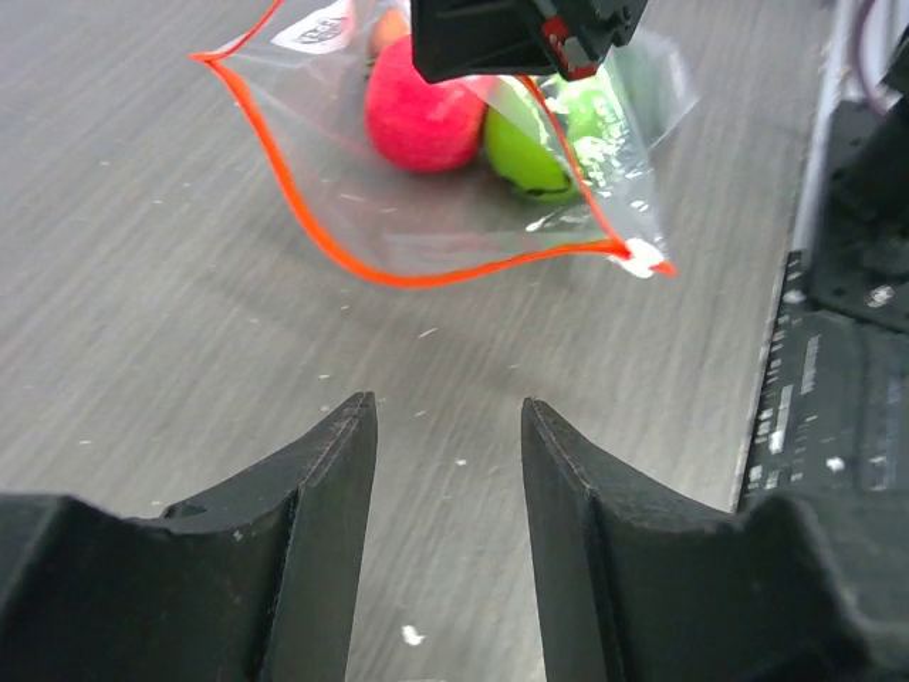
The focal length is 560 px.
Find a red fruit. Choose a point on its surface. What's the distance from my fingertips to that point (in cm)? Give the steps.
Where the fingertips would meet: at (446, 406), depth ≈ 14.9 cm
Red fruit: at (423, 127), depth ≈ 30.9 cm
Forward = object depth - fingertip depth = 30.9 - 14.9 = 16.0 cm
Right of the fingertips ≈ -1.5 cm
Down from the fingertips ≈ -13.7 cm
Straight-line distance = sqrt(forward^2 + right^2 + down^2) = sqrt(16.0^2 + (-1.5)^2 + (-13.7)^2) = 21.1 cm
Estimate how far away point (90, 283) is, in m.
0.326
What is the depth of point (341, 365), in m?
0.301
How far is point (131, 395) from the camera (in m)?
0.290
